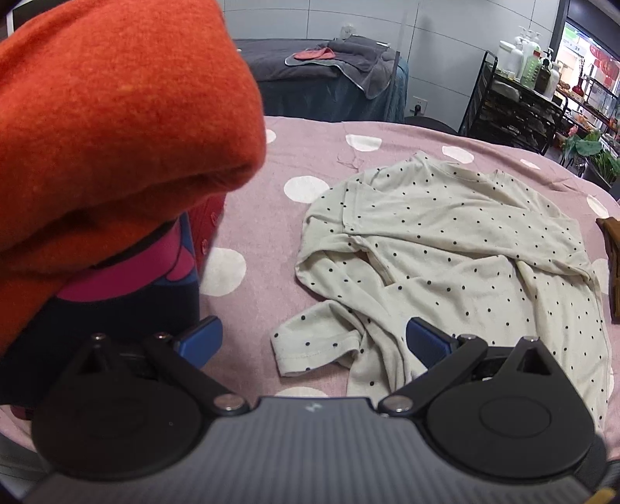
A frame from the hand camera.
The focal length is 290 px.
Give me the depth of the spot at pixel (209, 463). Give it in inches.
1.7 in
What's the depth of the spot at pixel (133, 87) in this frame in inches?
3.0 in
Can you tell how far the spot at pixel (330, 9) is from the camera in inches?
45.9 in
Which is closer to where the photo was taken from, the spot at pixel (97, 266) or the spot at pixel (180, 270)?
the spot at pixel (97, 266)
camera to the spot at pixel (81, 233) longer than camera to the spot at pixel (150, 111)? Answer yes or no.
yes
